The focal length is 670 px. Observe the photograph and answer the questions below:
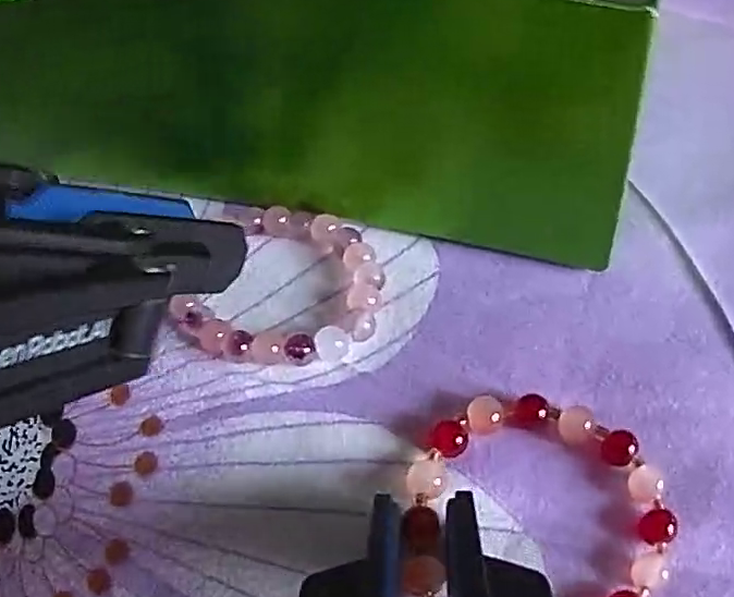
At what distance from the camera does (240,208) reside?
195mm

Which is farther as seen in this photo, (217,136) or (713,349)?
(217,136)

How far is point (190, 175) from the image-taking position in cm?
19.5

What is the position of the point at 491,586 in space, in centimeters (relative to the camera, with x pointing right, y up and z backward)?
(1.8, -4.2, -9.0)

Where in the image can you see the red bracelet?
[547,513]

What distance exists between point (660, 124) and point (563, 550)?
15.0 centimetres

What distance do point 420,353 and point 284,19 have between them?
0.270 feet

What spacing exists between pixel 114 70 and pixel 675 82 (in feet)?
0.63

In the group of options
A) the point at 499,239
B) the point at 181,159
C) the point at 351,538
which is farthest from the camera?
the point at 181,159

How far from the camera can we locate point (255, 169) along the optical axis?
0.18 metres

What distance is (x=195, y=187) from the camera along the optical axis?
7.78 inches

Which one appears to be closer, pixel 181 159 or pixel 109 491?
pixel 109 491

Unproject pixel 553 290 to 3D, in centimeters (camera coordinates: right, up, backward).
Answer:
(4.6, 0.2, -16.3)

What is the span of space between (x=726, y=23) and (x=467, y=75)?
7.92 inches

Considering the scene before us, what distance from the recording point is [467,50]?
0.425 feet

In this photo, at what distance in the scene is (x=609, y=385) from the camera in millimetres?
143

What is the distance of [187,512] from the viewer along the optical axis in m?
0.13

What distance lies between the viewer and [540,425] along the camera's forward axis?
5.44 inches
